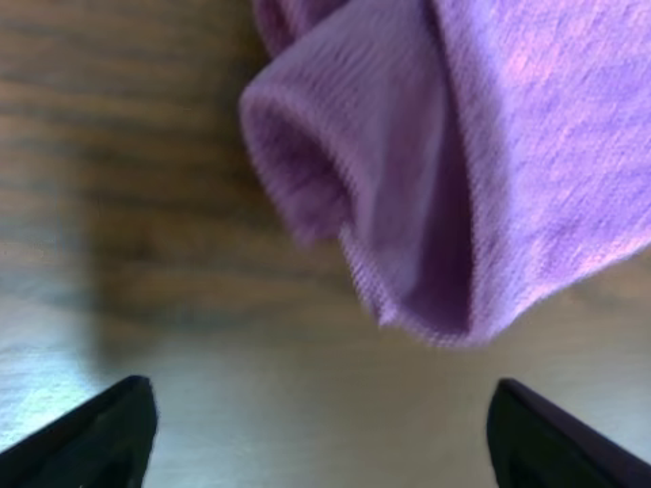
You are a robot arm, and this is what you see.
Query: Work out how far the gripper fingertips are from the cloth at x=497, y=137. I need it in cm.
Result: About 7.6 cm.
